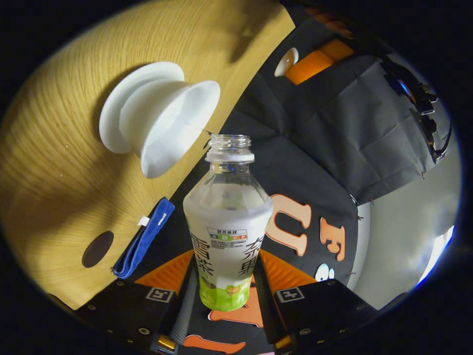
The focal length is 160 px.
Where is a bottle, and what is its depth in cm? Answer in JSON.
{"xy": [228, 222], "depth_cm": 7.8}
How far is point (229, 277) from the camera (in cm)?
9.6
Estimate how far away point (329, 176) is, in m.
0.881
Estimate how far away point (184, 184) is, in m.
0.646
